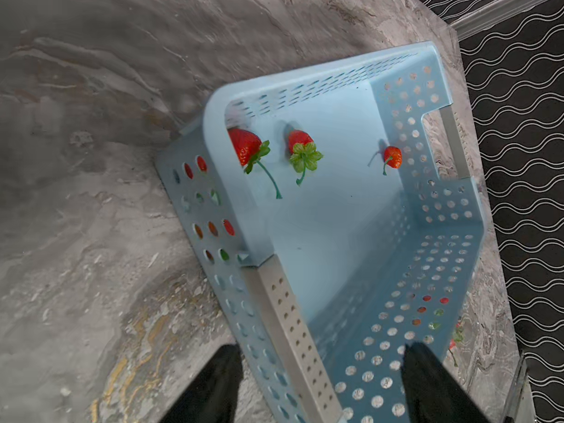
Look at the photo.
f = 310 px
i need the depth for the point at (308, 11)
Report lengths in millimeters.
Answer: 289 millimeters.
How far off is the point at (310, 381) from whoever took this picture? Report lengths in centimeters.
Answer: That's 13.5 centimeters.
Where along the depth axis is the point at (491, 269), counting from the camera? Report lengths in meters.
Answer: Looks like 0.594 meters.
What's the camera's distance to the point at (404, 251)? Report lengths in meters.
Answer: Somewhere near 0.352 meters.
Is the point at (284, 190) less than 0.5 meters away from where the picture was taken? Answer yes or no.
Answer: Yes.
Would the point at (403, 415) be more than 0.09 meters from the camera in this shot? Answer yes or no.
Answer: Yes.
